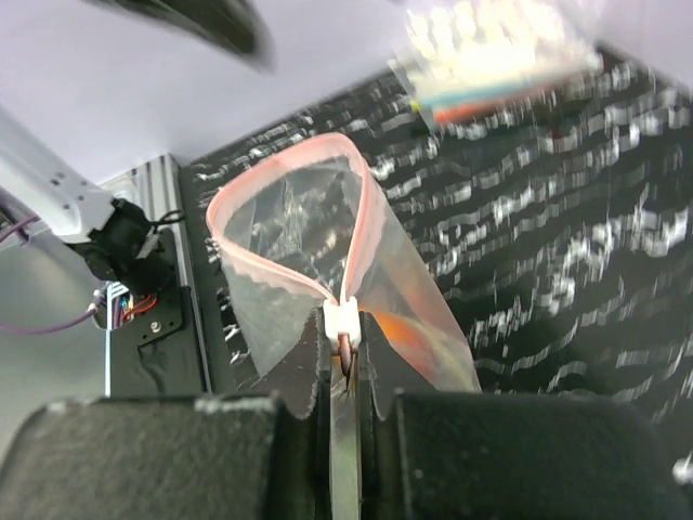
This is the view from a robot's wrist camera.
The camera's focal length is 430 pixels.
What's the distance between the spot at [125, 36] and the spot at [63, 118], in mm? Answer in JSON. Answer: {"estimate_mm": 180}
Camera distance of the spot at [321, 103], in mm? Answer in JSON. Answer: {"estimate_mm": 772}
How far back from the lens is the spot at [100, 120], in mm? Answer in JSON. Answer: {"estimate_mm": 725}
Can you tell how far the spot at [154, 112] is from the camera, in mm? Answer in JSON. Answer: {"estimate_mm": 746}
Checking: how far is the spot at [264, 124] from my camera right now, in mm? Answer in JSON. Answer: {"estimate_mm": 783}
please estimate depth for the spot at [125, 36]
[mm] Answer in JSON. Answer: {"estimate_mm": 647}
